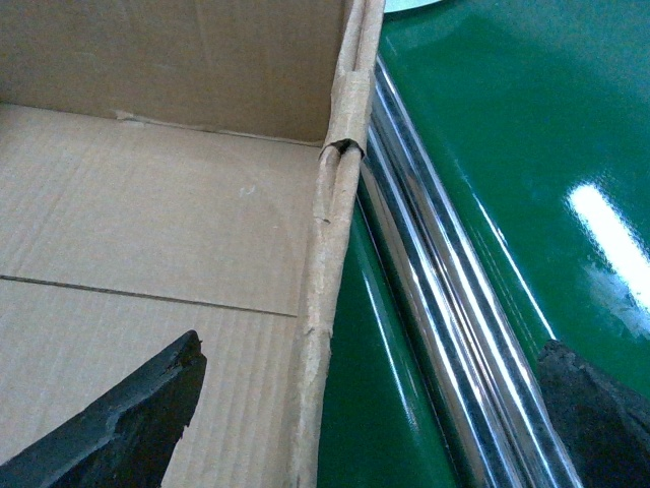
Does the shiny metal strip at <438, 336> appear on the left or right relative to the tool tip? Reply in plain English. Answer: For alignment with the shiny metal strip at <438, 336>, the direction of travel is right.
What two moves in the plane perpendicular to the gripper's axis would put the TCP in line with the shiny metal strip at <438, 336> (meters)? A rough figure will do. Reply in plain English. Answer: The sideways and vertical offset from the gripper's axis to the shiny metal strip at <438, 336> is 0.06 m to the right and 0.12 m down.
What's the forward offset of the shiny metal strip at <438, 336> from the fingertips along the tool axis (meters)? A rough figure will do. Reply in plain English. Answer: Along where the gripper points, the separation between its tips and the shiny metal strip at <438, 336> is 0.14 m.
